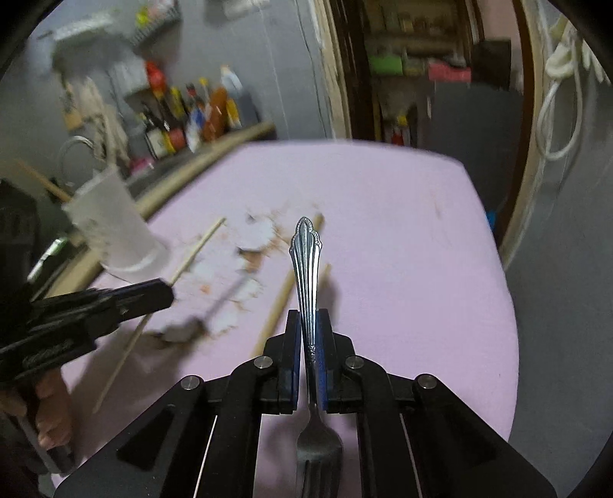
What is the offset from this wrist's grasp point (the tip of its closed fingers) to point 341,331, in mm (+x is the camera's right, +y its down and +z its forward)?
(24, 14, 23)

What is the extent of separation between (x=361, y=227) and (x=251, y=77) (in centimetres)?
75.6

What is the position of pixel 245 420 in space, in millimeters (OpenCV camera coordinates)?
(-16, 44, 50)

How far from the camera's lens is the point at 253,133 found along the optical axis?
664mm

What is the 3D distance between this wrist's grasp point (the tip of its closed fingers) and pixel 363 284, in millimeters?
68

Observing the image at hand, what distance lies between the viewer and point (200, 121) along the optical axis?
2.181ft

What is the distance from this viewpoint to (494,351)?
0.109 metres

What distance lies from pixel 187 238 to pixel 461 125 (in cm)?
113.2

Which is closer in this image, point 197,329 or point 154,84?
point 197,329

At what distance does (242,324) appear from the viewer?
17.3 centimetres

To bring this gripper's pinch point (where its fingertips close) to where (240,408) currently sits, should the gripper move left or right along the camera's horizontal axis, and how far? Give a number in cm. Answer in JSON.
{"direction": "left", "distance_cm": 1.9}

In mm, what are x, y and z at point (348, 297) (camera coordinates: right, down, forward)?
(33, 31, 172)

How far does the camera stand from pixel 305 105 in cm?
66.8

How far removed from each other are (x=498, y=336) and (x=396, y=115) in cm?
197.4

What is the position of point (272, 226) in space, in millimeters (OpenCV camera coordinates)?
(-34, -32, 255)

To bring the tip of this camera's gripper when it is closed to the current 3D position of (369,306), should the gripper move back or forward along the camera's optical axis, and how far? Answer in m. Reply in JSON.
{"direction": "forward", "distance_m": 0.033}

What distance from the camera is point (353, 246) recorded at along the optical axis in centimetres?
21.2

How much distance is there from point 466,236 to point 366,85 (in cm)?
145.2

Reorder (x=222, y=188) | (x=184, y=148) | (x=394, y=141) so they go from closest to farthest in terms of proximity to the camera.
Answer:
1. (x=222, y=188)
2. (x=184, y=148)
3. (x=394, y=141)

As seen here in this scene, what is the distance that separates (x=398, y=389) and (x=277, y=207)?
247 millimetres

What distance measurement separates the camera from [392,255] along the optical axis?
194mm

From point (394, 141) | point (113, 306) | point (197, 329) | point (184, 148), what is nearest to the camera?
point (113, 306)

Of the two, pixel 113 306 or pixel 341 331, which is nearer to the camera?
pixel 113 306

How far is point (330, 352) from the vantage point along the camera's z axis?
3.38 inches

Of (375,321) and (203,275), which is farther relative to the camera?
(203,275)

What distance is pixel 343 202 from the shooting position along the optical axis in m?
0.267

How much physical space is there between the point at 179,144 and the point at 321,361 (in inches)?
35.14
